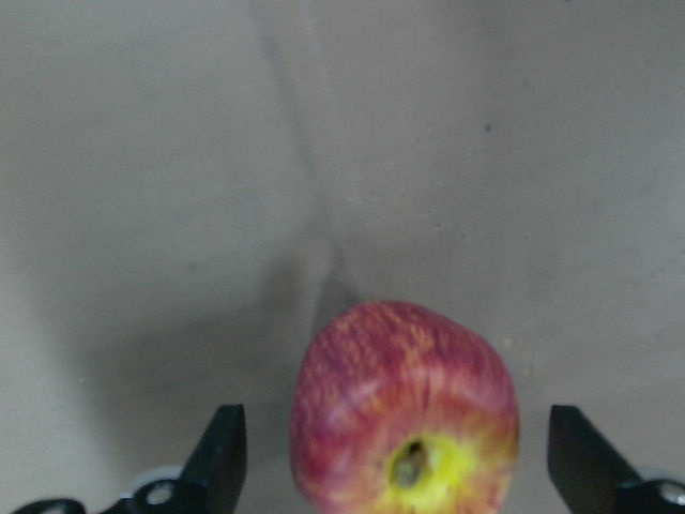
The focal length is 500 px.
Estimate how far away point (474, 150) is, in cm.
18.4
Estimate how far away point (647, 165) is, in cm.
18.8
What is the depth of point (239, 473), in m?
0.140
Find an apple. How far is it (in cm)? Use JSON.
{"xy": [407, 413], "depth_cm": 12.8}
